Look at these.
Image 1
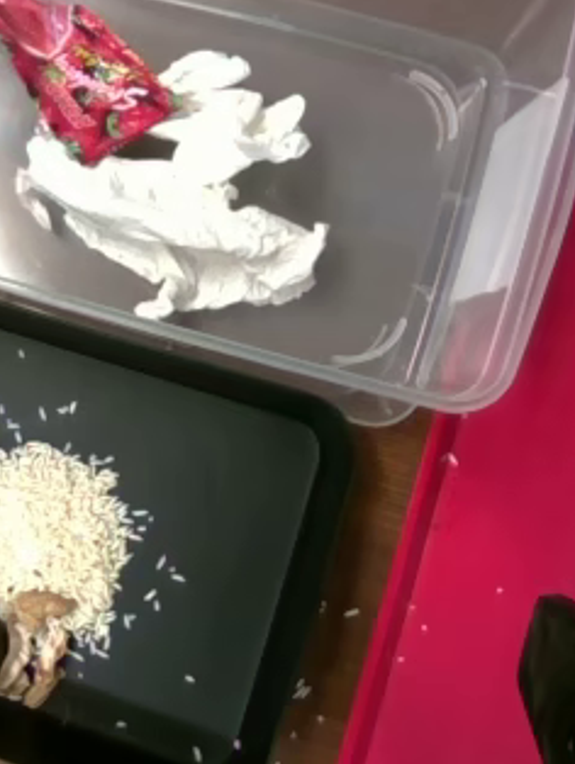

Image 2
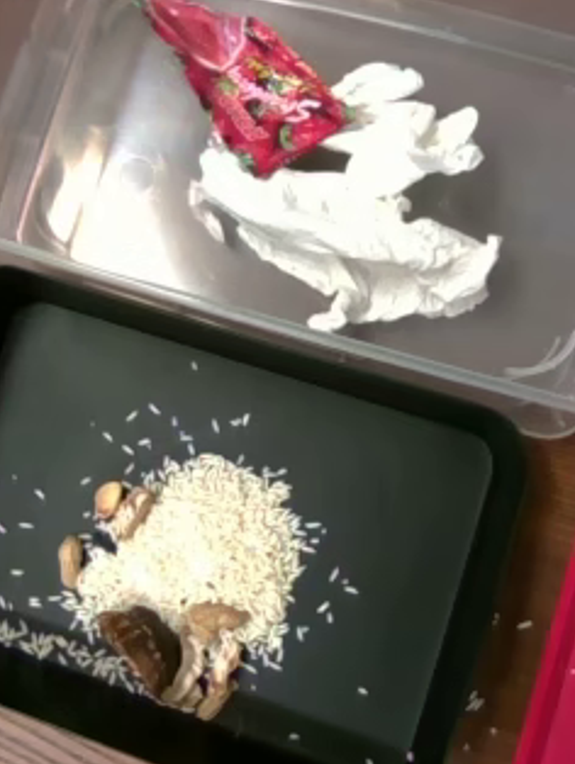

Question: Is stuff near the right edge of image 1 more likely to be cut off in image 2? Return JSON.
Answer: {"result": "yes"}

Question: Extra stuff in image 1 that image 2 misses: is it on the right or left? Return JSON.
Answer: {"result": "right"}

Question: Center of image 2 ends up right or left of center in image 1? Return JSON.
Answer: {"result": "left"}

